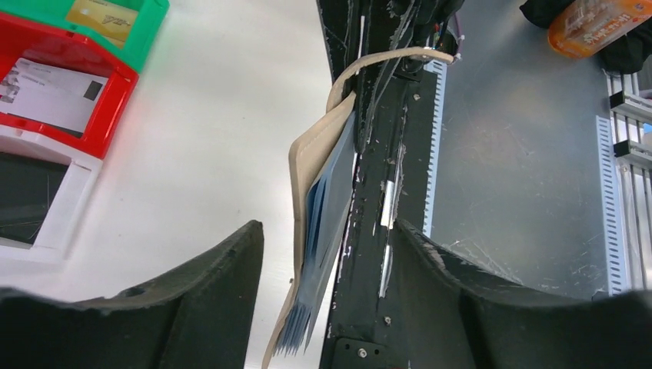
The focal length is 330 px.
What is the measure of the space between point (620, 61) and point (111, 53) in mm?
922

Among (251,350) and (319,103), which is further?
(319,103)

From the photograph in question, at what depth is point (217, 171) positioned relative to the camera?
17.30 inches

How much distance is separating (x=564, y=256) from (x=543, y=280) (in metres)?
0.064

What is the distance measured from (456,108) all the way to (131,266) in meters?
0.537

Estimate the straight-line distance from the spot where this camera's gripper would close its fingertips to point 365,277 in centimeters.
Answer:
32.3

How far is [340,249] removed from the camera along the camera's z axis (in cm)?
45.6

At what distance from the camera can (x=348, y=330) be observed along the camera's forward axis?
426 millimetres

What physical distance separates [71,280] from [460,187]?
53.0 cm

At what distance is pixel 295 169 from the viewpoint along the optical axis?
116mm

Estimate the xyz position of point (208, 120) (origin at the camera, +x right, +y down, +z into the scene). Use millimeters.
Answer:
(-168, -89, 454)

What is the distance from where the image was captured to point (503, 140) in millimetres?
580

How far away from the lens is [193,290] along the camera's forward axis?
76 millimetres

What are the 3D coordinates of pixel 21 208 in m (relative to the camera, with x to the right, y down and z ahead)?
(-0.334, 0.025, 0.355)

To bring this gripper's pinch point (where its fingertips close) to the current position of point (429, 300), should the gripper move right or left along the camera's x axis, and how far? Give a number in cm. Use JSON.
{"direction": "right", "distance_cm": 2.9}

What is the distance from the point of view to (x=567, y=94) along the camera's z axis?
25.81 inches

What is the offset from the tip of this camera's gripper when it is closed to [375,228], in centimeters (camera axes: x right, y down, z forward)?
(6.5, 4.3, 32.5)

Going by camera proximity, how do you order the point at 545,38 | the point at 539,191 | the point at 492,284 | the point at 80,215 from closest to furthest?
1. the point at 492,284
2. the point at 80,215
3. the point at 539,191
4. the point at 545,38

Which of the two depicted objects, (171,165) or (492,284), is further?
(171,165)

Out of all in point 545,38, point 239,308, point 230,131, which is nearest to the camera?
point 239,308

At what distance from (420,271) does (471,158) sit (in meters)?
0.503

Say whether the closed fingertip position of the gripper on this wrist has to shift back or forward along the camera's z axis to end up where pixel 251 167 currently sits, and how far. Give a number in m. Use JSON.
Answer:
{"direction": "forward", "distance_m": 0.303}

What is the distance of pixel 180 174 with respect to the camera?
42.6 cm

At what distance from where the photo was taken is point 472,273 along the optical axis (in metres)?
0.089

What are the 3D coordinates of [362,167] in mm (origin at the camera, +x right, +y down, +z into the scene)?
(46, -26, 496)

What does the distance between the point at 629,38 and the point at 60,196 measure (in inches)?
39.28

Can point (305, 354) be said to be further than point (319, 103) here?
No
